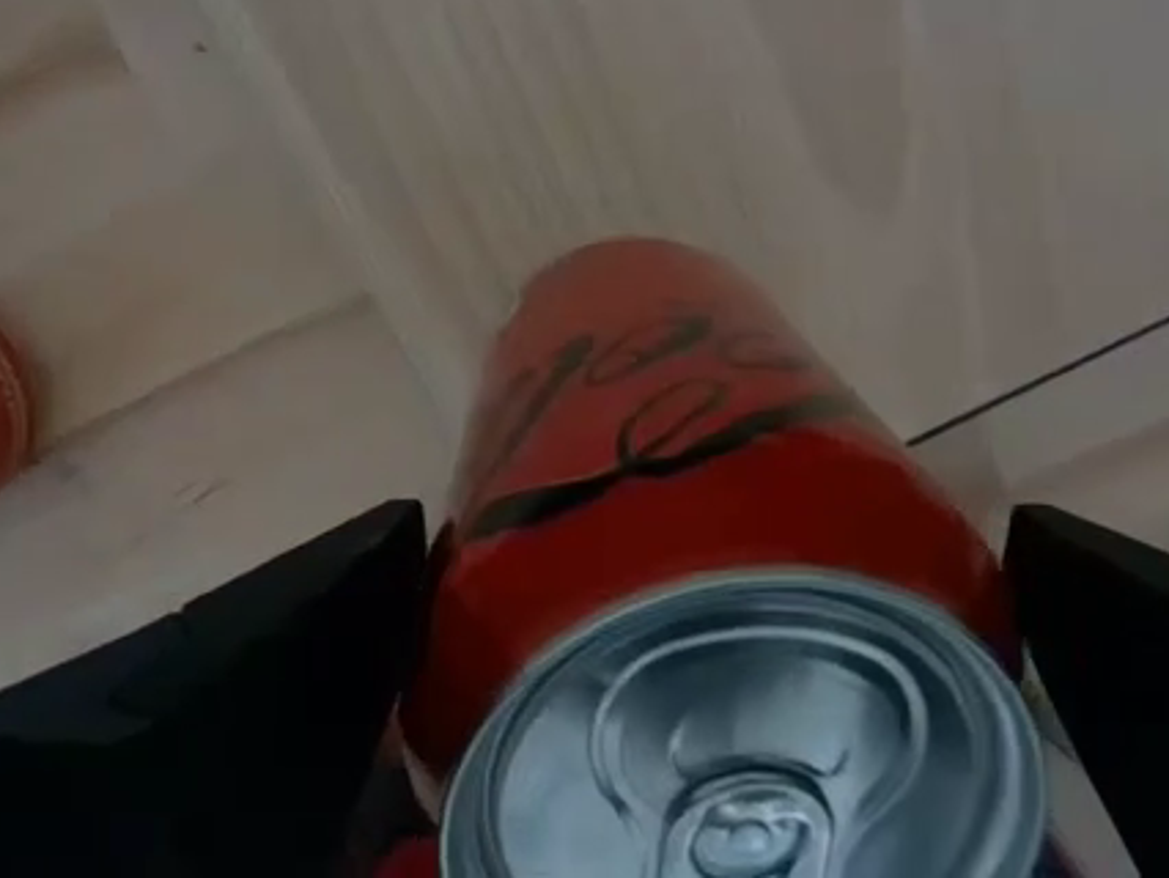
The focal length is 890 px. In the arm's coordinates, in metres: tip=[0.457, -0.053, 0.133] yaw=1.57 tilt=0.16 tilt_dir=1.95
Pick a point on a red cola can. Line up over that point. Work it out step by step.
Red cola can: pixel (712, 698)
Going straight down, the gripper lands at: (725, 547)
Error right in the image ≈ -0.009 m
Error up in the image ≈ 0.001 m
Image right, in the arm's axes = (cos(yaw), sin(yaw)) = (cos(1.57), sin(1.57)) = (0.001, 1.000)
Image up, in the arm's axes = (-sin(yaw), cos(yaw)) = (-1.000, 0.001)
Move = error right · image right + error up · image up = -0.009 · (0.001, 1.000) + 0.001 · (-1.000, 0.001) = (-0.001, -0.009) m
New position = tip + move = (0.457, -0.053) + (-0.001, -0.009) = (0.456, -0.062) m
Length of the move = √((-0.001)² + (-0.009)²) = 0.009 m
Lined up before moving (within 0.02 m)? 0.009 < 0.02, so yes
